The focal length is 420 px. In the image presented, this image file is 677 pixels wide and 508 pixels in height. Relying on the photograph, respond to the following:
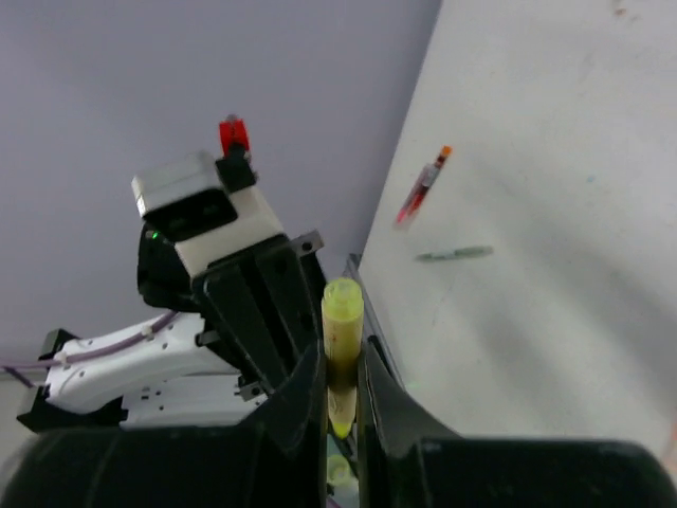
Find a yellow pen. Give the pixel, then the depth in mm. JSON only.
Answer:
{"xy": [342, 312], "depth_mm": 111}

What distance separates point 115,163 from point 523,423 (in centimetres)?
62.6

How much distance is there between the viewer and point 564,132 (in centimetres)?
33.2

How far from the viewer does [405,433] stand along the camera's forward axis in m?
0.07

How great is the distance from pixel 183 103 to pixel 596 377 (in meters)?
0.59

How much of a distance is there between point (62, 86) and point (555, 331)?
2.112 feet

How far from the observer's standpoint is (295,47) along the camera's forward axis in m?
0.58

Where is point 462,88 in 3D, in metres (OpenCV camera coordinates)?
(0.134, -0.199, 0.479)

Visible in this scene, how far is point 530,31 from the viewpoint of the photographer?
0.38m

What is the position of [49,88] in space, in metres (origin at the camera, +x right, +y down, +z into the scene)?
(-0.388, -0.225, 0.536)

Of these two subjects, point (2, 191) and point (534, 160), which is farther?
point (2, 191)

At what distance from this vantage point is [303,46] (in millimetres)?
577

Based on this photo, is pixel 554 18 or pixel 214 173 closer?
pixel 214 173

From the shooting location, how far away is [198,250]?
0.23 metres

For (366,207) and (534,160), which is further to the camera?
(366,207)

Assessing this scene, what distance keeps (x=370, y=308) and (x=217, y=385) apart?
0.938 feet

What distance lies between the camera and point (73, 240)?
66.9 cm

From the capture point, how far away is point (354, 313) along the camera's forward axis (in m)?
0.11
